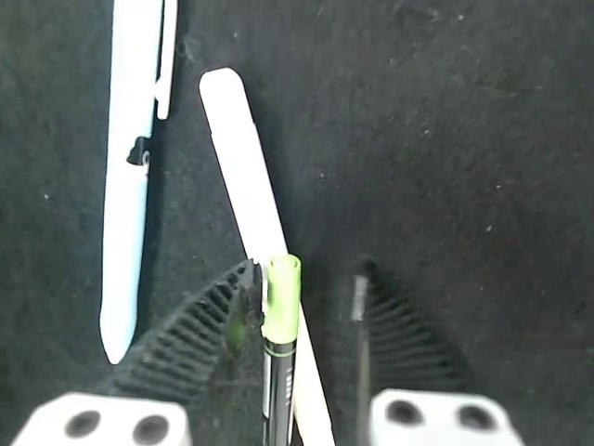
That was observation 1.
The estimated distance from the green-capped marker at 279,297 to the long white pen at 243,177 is 4 cm.
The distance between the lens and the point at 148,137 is 12 cm.
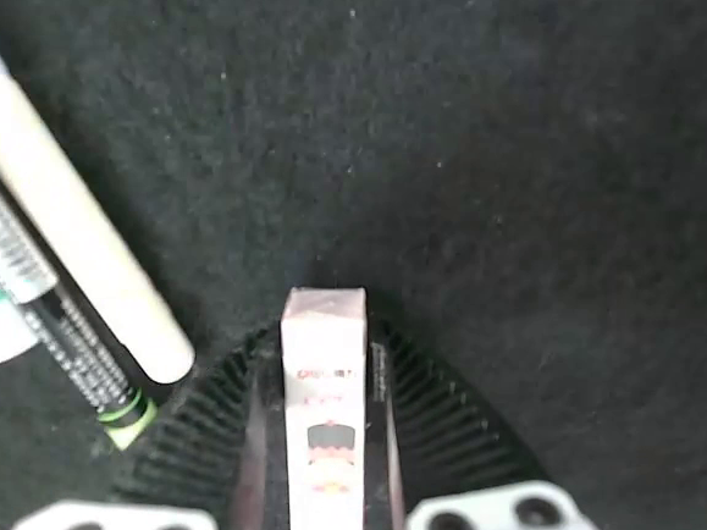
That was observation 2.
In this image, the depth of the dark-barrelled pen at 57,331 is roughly 12 cm.
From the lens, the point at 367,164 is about 11 cm away.
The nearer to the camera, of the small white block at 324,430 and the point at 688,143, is the point at 688,143.
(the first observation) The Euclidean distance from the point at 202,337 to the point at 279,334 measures 3 cm.
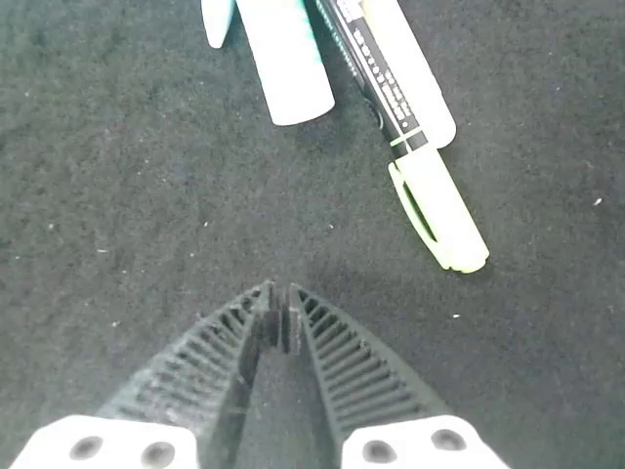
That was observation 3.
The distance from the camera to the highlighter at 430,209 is 13 cm.
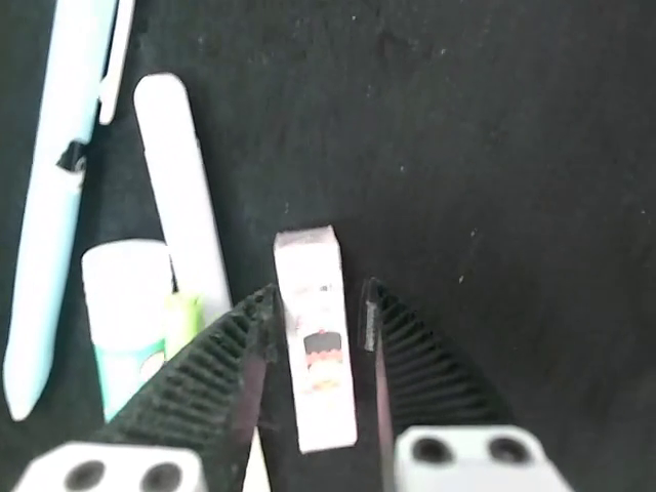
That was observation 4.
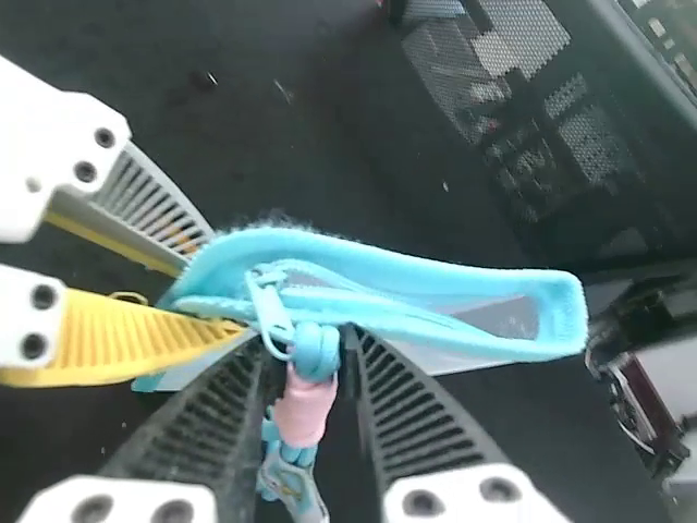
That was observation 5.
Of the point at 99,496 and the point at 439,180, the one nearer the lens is the point at 99,496.
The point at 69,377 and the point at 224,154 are 28 cm apart.
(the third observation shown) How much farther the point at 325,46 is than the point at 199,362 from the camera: 5 cm.
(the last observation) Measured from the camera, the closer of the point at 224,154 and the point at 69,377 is the point at 69,377.
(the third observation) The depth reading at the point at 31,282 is 15 cm.
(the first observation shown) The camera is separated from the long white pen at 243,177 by 12 cm.
